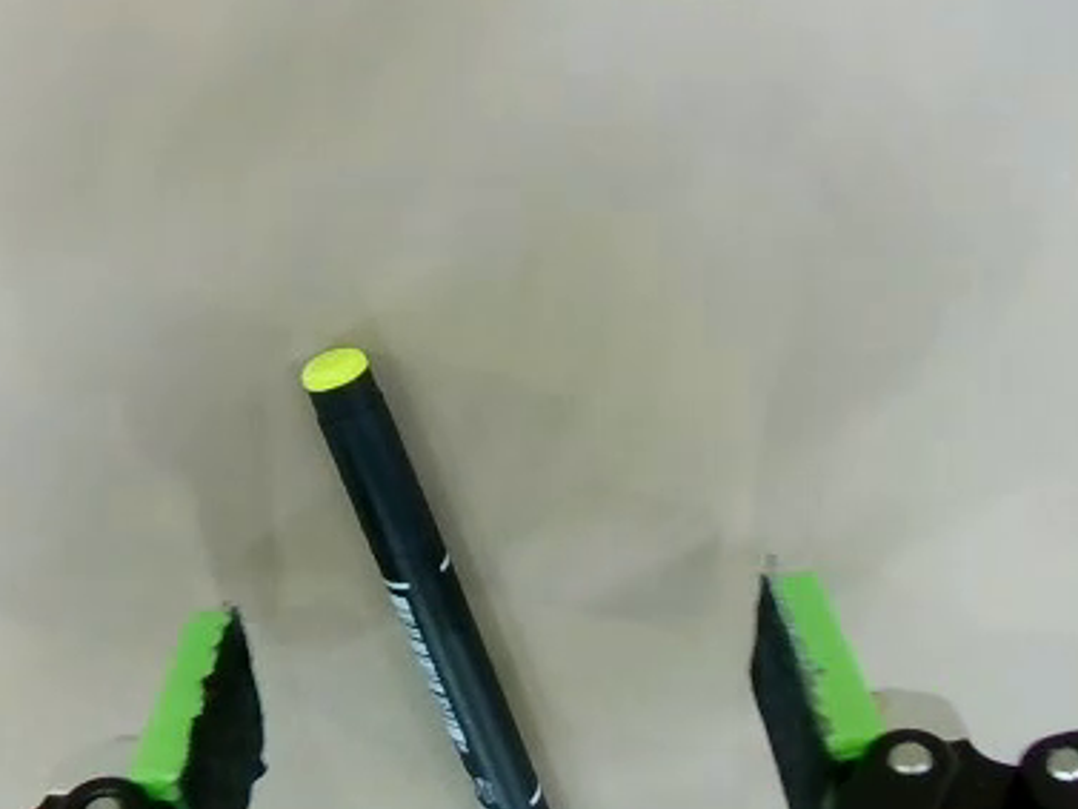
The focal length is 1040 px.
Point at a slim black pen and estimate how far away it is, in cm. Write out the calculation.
Location: (436, 630)
Edge pixels: (417, 661), (481, 635)
Apparent span = sqrt((481 - 417)^2 + (661 - 635)^2) = 69 px
True span ≈ 1.0 cm
Distance from the camera = focal length * true span / apparent span = 1040 * 1.0 / 69 = 15.1 cm
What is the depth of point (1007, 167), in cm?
13.1
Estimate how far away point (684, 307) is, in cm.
14.0
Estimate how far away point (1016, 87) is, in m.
0.13
